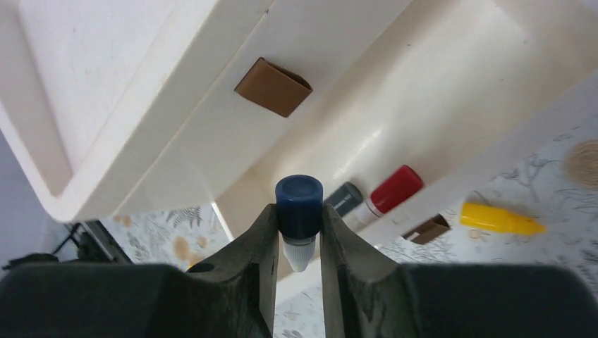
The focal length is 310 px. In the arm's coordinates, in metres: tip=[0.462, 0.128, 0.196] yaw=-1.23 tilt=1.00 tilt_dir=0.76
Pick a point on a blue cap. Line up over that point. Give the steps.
Blue cap: pixel (300, 190)
Going straight down, the gripper lands at: (369, 197)
Gap right in the picture ≈ 0.013 m, ignoring height (the point only appears left of the landing spot because of the viewpoint)
Gap up in the picture ≈ 0.010 m
Picture right, in the arm's axes = (cos(yaw), sin(yaw)) = (cos(-1.23), sin(-1.23)) = (0.334, -0.942)
Picture up, in the arm's axes = (-sin(yaw), cos(yaw)) = (0.942, 0.334)
Move = gap right * picture right + gap up * picture up = 0.013 * (0.334, -0.942) + 0.010 * (0.942, 0.334) = (0.014, -0.009) m
New position = tip + move = (0.462, 0.128) + (0.014, -0.009) = (0.476, 0.119) m
Length of the move = sqrt(0.014^2 + (-0.009)^2) = 0.017 m
Lined up before moving (within 0.02 m)? 0.017 < 0.02, so yes
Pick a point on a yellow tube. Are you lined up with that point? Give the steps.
Yellow tube: pixel (491, 218)
Going straight down, the gripper lands at: (369, 197)
Gap right in the picture ≈ 0.075 m
Gap up in the picture ≈ -0.021 m
Picture right, in the arm's axes = (cos(yaw), sin(yaw)) = (cos(-1.23), sin(-1.23)) = (0.334, -0.942)
Picture up, in the arm's axes = (-sin(yaw), cos(yaw)) = (0.942, 0.334)
Move = gap right * picture right + gap up * picture up = 0.075 * (0.334, -0.942) + (-0.021) * (0.942, 0.334) = (0.005, -0.078) m
New position = tip + move = (0.462, 0.128) + (0.005, -0.078) = (0.467, 0.050) m
Length of the move = sqrt(0.005^2 + (-0.078)^2) = 0.078 m
Lined up (within 0.02 m)? 0.078 >= 0.02, so no
